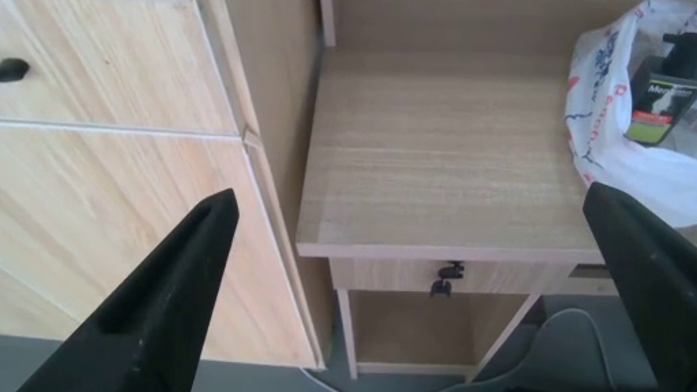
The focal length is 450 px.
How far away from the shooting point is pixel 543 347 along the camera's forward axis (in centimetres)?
104.4

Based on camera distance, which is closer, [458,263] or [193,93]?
[193,93]

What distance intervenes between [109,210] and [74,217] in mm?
56

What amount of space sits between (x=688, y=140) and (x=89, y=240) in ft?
2.401

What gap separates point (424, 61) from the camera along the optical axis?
0.616 m

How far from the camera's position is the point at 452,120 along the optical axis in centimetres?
54.9

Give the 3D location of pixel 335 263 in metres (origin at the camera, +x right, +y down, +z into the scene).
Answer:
(-0.015, 0.077, 0.510)

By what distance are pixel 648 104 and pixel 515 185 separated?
16.5cm

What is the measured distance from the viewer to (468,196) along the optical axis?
48.0 centimetres

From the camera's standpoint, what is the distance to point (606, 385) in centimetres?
98.9

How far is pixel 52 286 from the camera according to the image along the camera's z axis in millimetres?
720

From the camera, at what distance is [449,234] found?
1.486 feet

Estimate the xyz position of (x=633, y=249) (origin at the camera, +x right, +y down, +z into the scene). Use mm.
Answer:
(67, 13, 103)

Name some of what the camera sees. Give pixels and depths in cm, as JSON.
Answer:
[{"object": "wooden drawers", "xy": [82, 90], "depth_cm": 37.0}]

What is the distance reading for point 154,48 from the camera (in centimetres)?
32.9

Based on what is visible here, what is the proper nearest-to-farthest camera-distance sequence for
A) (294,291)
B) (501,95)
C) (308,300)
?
1. (501,95)
2. (294,291)
3. (308,300)

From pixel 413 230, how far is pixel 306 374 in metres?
0.711

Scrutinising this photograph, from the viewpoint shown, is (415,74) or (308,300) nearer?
(415,74)
